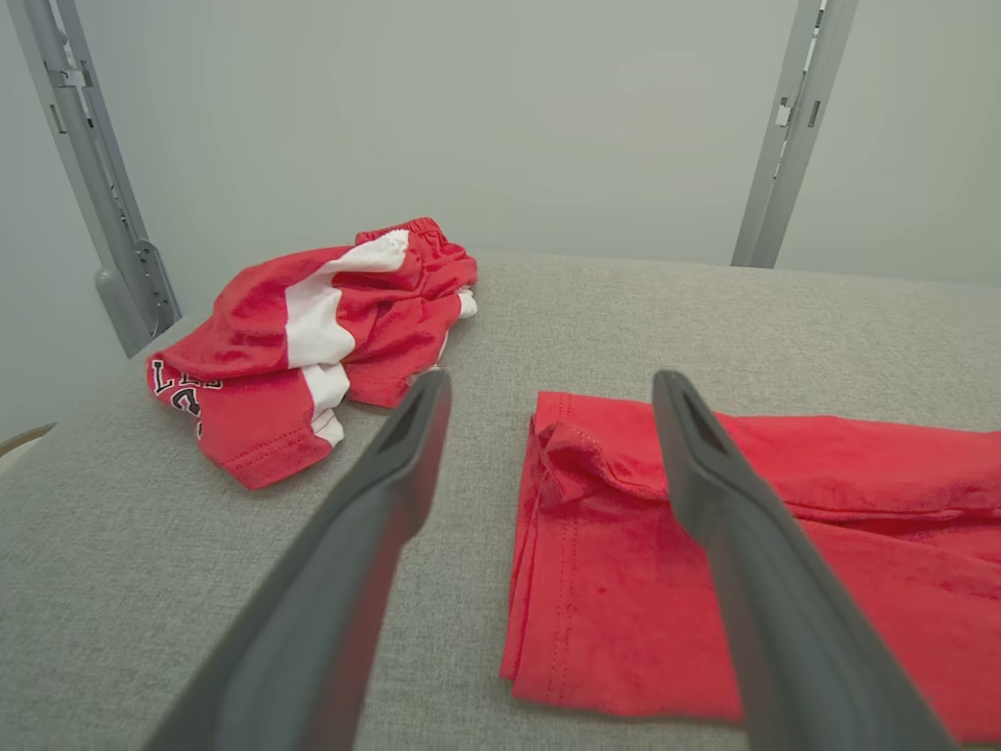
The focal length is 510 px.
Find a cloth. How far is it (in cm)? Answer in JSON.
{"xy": [322, 332], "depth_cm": 27.8}
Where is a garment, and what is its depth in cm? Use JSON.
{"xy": [952, 517], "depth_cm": 23.0}
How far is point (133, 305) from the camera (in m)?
0.767
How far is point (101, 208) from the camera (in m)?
0.712
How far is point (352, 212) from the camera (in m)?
0.802
